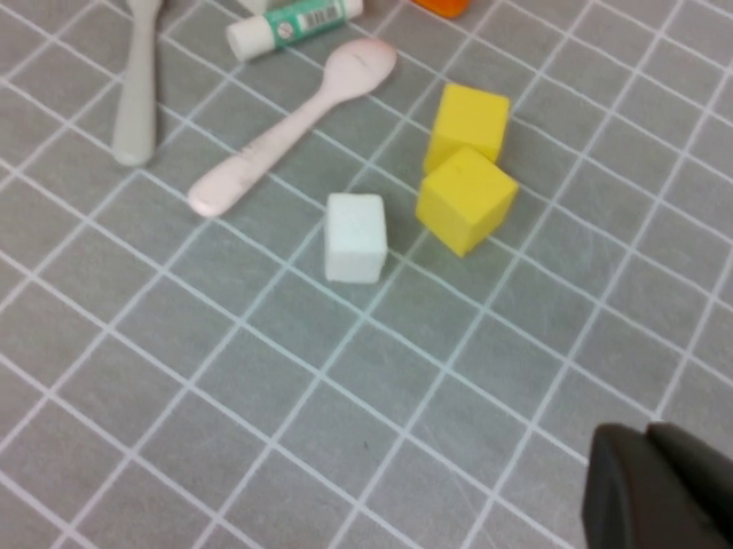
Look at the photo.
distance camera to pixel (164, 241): 365mm.
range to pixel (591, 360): 360mm.
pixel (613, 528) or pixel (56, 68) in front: Pixel (613, 528).
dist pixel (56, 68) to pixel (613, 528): 404mm.
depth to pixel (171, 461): 321mm.
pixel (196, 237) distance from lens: 368mm.
